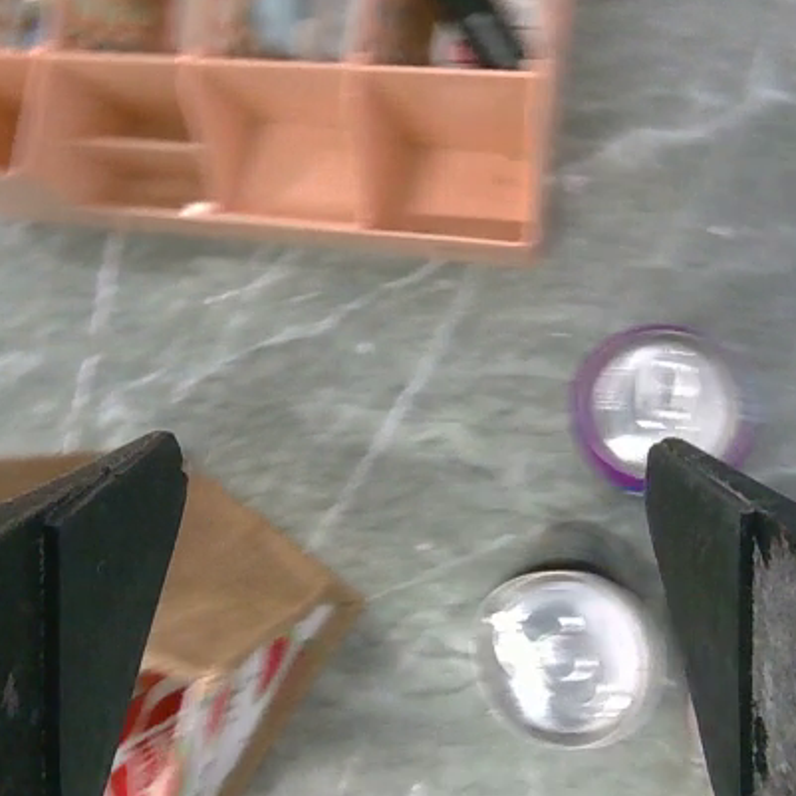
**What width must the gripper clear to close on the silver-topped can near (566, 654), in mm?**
Around 57 millimeters across.

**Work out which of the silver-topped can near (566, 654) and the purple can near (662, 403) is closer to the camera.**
That's the silver-topped can.

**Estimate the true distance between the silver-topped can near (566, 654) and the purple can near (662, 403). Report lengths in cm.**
approx 9.2 centimeters

